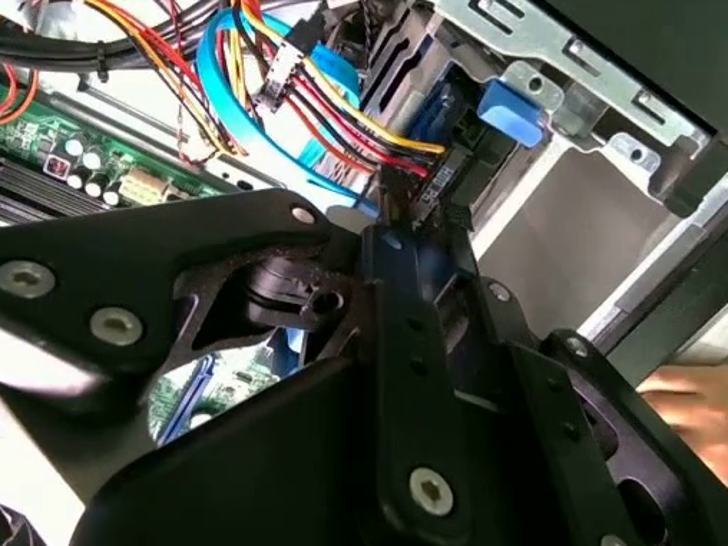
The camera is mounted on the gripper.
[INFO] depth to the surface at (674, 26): 11.9 cm
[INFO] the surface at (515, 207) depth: 16.3 cm
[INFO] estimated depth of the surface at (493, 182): 16.4 cm
